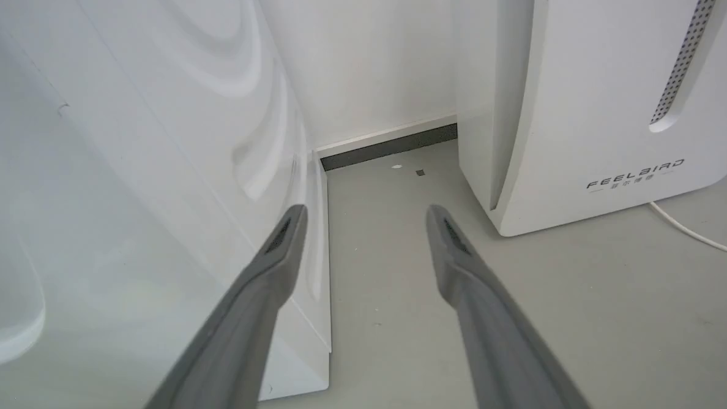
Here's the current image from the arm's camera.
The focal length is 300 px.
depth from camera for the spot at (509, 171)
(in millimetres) 411 mm
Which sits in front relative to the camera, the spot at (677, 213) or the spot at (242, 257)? the spot at (242, 257)
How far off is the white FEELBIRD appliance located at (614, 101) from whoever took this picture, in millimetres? 328 mm
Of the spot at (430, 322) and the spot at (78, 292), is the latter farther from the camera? nope
